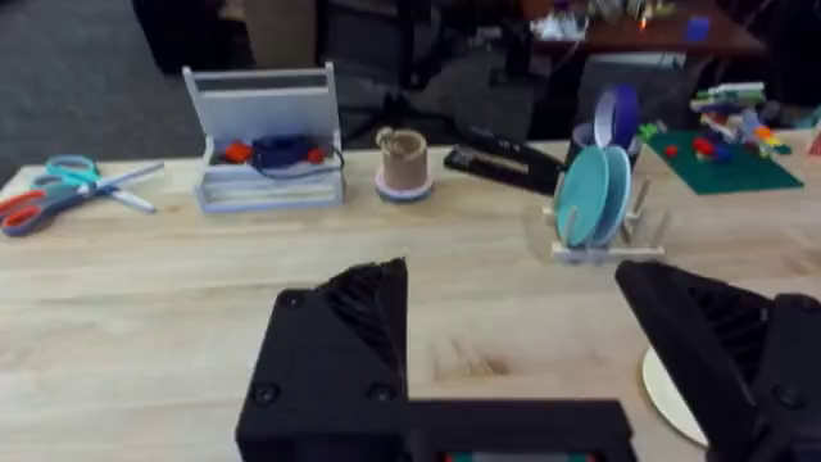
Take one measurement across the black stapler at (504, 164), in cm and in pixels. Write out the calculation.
Real size ≈ 6.1 cm
Edges: (500, 181), (511, 140)
Apparent size = √((511 − 500)² + (181 − 140)²) = 42 px
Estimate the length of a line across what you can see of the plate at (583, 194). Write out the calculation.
Real size ≈ 11.2 cm
Edges: (570, 245), (595, 147)
Apparent size = √((595 − 570)² + (245 − 147)²) = 101 px
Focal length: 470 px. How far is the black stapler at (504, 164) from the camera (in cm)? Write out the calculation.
Distance = focal length × real size ÷ apparent size = 470 × 6.1 ÷ 42 = 68.3 cm
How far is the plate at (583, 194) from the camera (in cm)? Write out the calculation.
Distance = focal length × real size ÷ apparent size = 470 × 11.2 ÷ 101 = 52.1 cm
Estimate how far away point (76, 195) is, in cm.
61.8
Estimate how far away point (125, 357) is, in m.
0.45
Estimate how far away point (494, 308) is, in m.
0.49
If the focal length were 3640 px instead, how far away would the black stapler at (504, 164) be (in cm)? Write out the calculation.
Distance = focal length × real size ÷ apparent size = 3640 × 6.1 ÷ 42 = 528.7 cm
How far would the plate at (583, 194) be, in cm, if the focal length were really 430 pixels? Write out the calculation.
Distance = focal length × real size ÷ apparent size = 430 × 11.2 ÷ 101 = 47.7 cm
